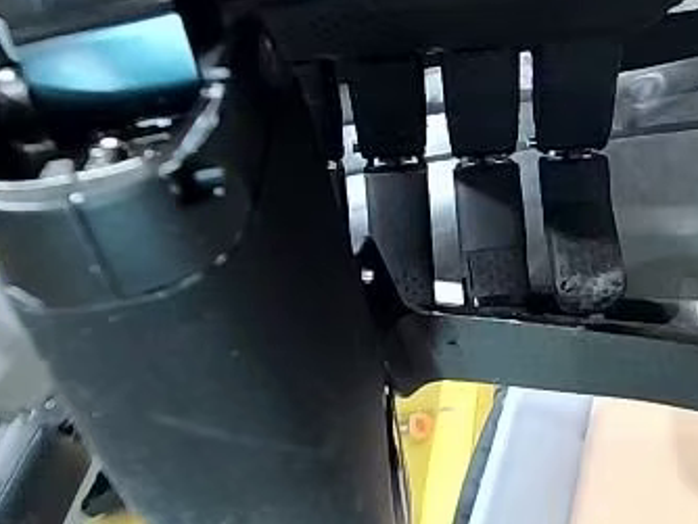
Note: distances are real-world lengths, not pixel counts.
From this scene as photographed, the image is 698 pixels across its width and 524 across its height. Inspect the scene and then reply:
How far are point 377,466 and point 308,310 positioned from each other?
30mm

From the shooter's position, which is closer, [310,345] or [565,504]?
[310,345]

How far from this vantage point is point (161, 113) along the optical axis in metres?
0.06

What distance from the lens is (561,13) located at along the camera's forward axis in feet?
0.23

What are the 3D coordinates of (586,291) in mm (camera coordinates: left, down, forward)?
(-43, 5, 108)

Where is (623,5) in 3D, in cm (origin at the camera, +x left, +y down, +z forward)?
(-3.2, -3.0, 6.8)

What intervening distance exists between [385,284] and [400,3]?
0.186ft

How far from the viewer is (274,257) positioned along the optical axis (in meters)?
0.06

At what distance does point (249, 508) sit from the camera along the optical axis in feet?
0.25

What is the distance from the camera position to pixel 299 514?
0.08m

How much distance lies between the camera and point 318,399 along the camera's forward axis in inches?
2.92

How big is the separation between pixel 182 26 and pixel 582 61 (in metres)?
0.07

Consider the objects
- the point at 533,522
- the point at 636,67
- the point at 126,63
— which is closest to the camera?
the point at 126,63

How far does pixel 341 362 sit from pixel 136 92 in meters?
0.04

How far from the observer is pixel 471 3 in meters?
0.07

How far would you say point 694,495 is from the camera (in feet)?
1.59

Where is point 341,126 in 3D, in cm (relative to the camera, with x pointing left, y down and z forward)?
(0.1, -2.4, 10.9)

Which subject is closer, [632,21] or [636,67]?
[632,21]

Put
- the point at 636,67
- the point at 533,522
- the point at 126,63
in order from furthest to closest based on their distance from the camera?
the point at 533,522 > the point at 636,67 > the point at 126,63

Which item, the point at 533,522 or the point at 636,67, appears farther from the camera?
the point at 533,522

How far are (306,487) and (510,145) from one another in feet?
0.23

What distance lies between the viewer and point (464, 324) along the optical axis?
10.5 cm

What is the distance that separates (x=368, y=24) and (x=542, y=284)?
64 mm
